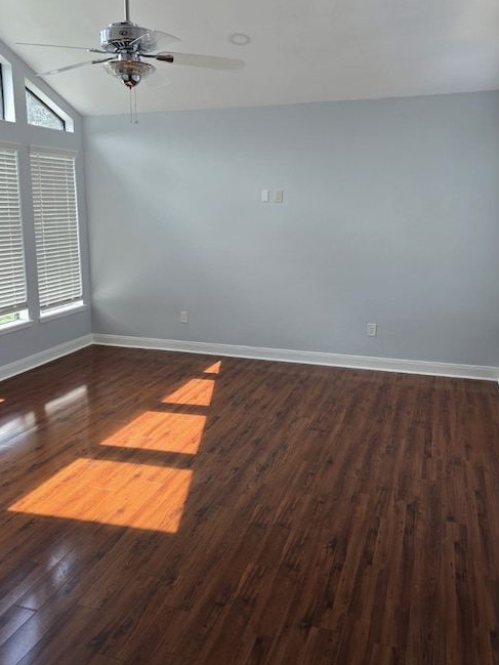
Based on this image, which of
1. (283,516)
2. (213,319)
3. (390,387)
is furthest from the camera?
(213,319)

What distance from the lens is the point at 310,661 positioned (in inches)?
76.9

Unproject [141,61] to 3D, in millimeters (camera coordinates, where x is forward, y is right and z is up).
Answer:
(2609, -525, 1321)

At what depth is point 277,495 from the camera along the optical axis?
10.0 feet

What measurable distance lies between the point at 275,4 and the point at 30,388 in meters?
3.59

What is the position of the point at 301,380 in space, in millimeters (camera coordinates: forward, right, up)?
(5023, 474, -434)

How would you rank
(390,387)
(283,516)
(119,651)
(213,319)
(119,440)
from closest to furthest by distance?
(119,651) < (283,516) < (119,440) < (390,387) < (213,319)

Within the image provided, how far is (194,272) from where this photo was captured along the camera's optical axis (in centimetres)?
572

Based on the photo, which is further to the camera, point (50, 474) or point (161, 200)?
point (161, 200)

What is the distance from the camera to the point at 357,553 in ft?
8.37

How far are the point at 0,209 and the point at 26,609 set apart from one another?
3582 mm

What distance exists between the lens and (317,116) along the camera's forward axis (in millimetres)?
5039

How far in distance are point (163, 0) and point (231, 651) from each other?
386cm

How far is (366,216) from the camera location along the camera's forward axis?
507 centimetres

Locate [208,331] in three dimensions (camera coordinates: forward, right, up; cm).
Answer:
(583, -44, 2)

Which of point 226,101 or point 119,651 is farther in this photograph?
point 226,101

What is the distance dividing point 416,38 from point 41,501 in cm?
400

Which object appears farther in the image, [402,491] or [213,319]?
[213,319]

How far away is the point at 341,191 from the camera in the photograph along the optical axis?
5.10m

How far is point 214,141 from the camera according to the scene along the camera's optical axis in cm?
537

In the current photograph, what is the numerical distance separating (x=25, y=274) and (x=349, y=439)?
333 centimetres

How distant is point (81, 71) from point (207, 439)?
3474 millimetres

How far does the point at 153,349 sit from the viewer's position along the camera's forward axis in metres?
6.02
